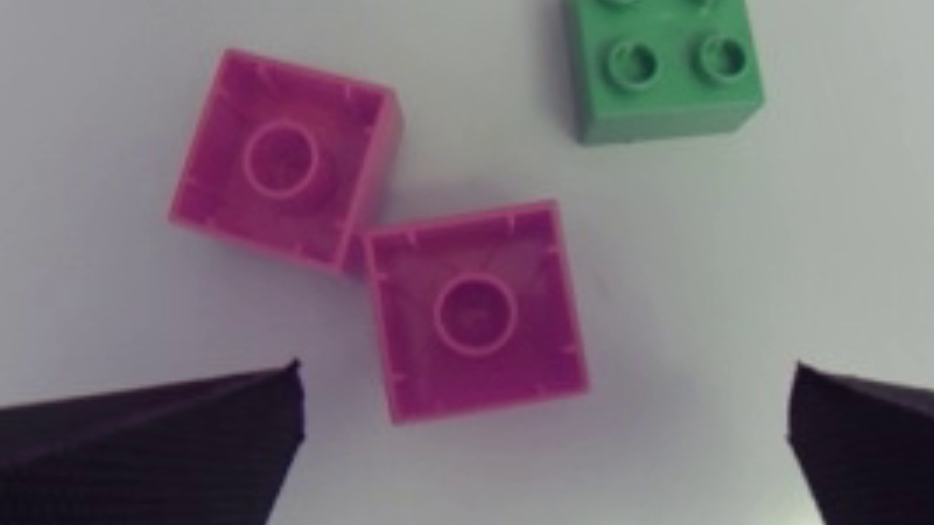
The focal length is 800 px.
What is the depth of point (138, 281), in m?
0.140
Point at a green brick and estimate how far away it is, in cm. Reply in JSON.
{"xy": [662, 43], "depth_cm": 13.8}
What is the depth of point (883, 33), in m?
0.163
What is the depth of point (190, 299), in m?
0.140
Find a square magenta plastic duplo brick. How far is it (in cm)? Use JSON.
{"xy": [467, 271], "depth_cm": 12.5}
